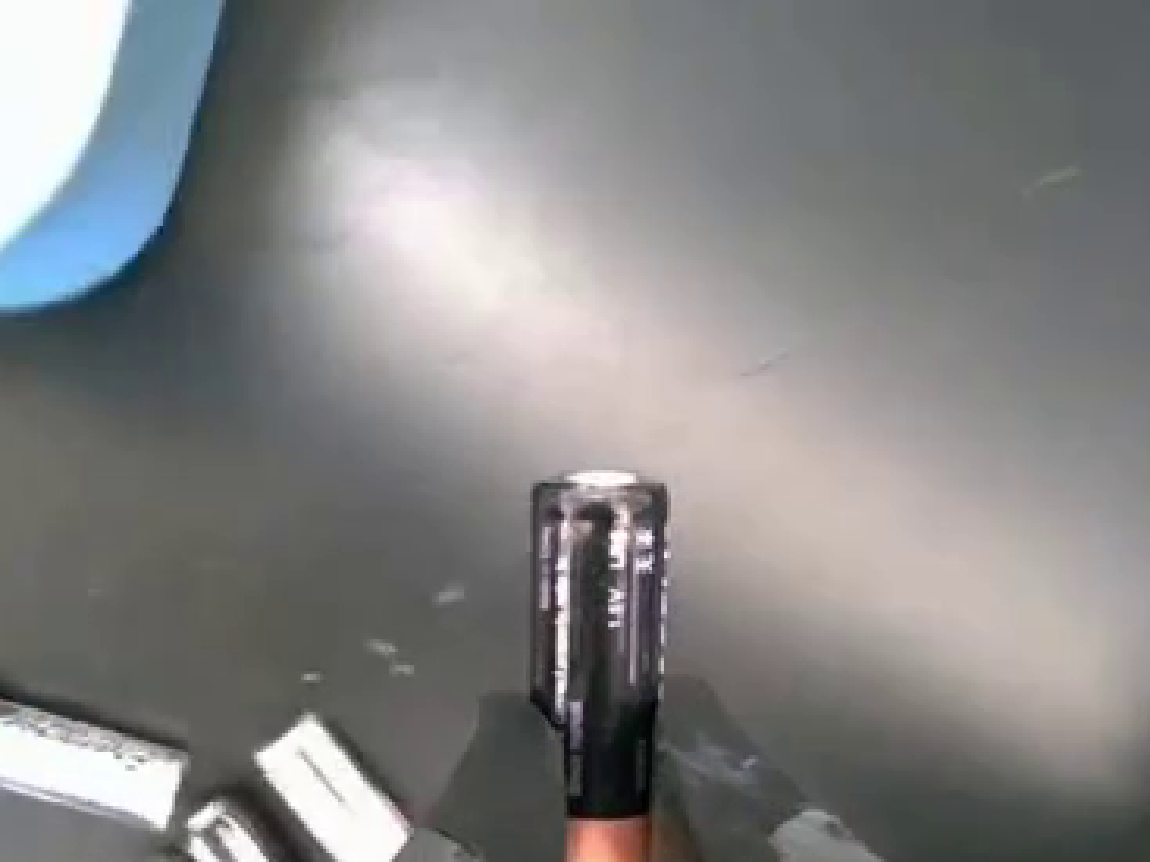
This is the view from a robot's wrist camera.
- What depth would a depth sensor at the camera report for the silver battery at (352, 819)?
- 0.174m.
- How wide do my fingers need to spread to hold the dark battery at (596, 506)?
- 0.012m.
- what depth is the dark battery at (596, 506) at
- 0.094m.
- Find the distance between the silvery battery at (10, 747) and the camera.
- 0.172m.
